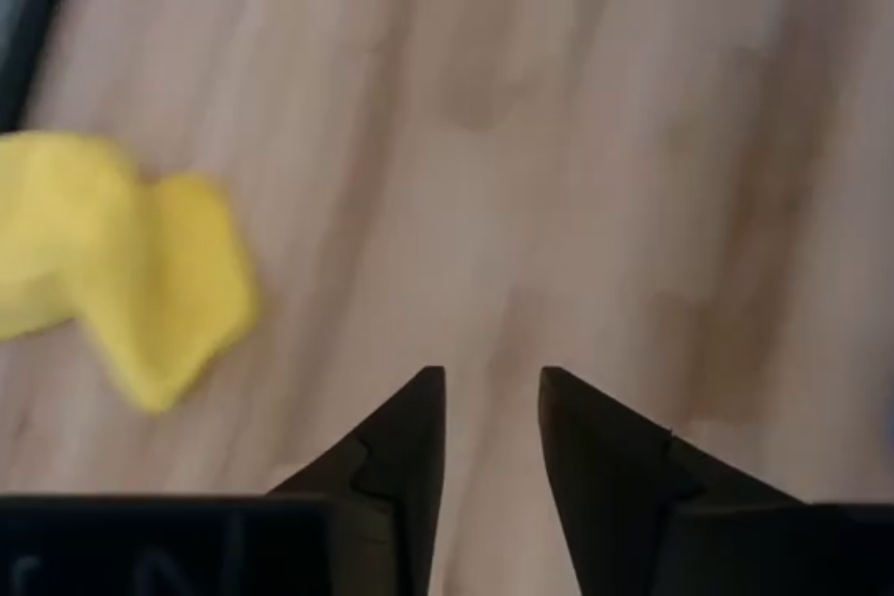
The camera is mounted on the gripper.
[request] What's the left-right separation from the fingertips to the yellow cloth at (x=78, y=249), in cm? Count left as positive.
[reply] 23.9
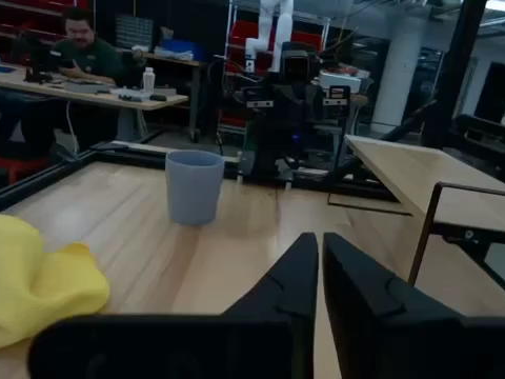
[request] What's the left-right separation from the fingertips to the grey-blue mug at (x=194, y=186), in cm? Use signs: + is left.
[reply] 15.8
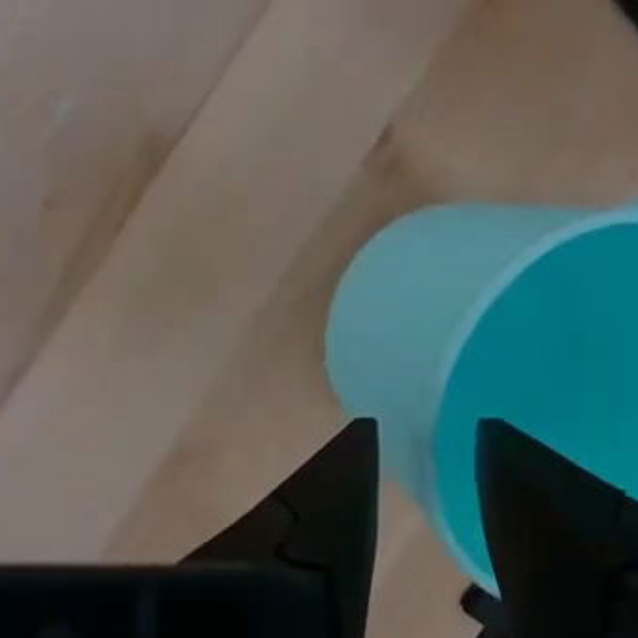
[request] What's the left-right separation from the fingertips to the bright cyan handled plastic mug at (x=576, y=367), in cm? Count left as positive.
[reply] -4.6
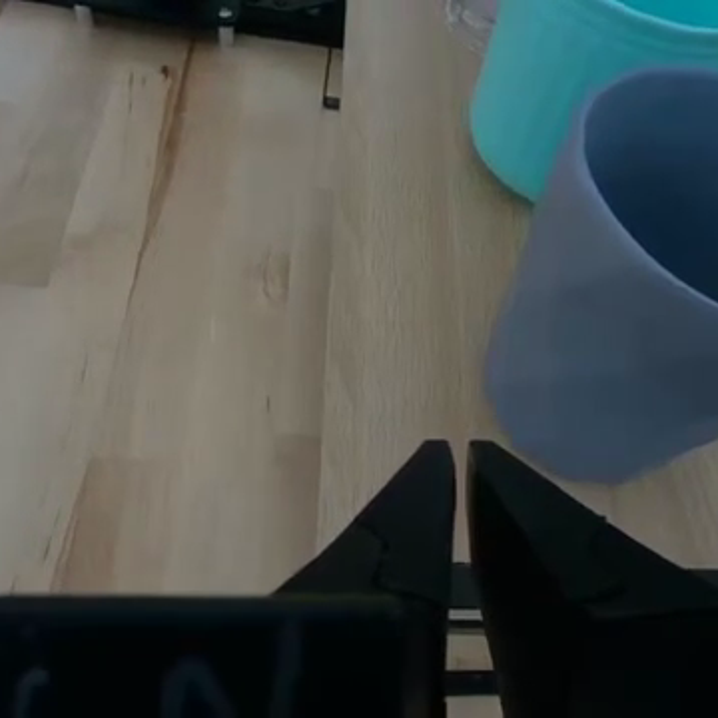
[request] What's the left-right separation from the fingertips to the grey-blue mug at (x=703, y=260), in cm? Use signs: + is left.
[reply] -7.9
